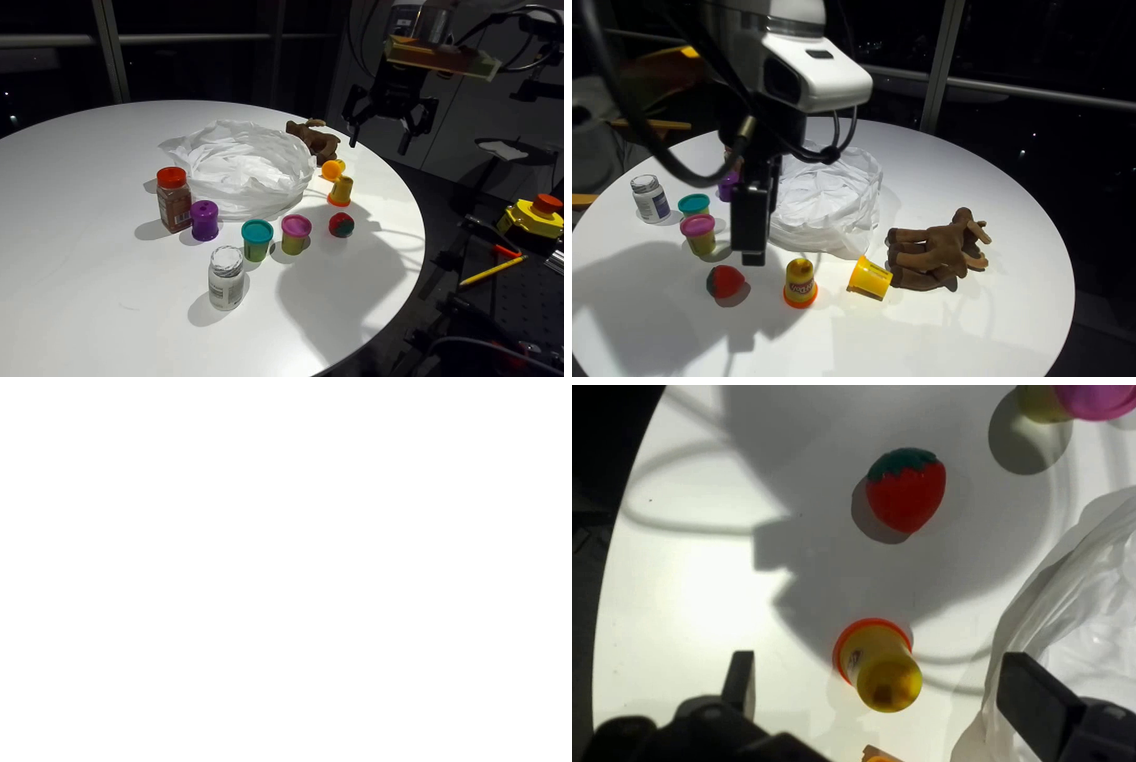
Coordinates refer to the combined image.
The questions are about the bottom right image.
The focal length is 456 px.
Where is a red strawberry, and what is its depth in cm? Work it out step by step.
Location: (907, 494)
Endpoints: (879, 520), (932, 452)
Apparent span = sqrt((932 - 879)^2 + (520 - 452)^2) = 86 px
True span ≈ 4.7 cm
Distance from the camera = focal length * true span / apparent span = 456 * 4.7 / 86 = 24.9 cm
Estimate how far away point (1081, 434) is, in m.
0.286
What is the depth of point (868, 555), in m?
0.302
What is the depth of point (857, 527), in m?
0.298
